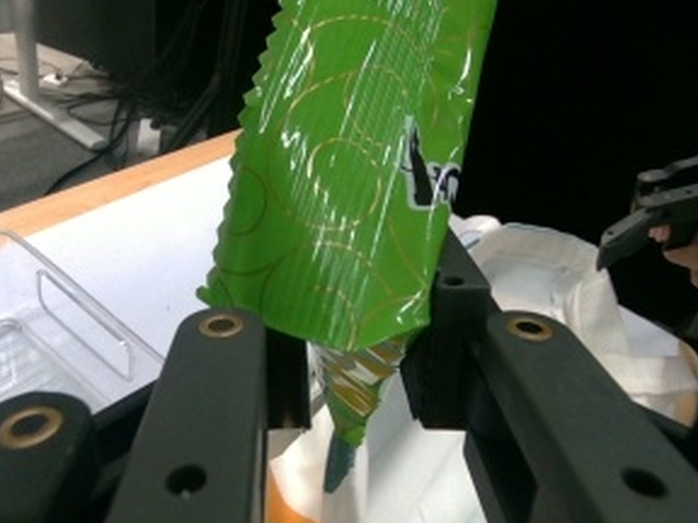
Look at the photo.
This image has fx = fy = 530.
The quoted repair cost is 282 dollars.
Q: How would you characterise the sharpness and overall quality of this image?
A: The image is somewhat soft and grainy, with limited fine detail.
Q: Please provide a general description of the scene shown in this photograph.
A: A black gripper holds a shiny green packet decorated with gold circles above a white work surface with a wooden edge. A clear plastic item lies to the left, and crumpled white material lies to the right. The background is largely dark, with cables and a pale metal leg visible on the floor at the upper left.
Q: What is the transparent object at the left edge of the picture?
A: A clear plastic holder or tray
Q: What is the depth value of the packet near <355, 175>? Tell me briefly.
A: Around 8.9 centimeters.
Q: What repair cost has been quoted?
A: The quoted repair cost is 282 dollars.
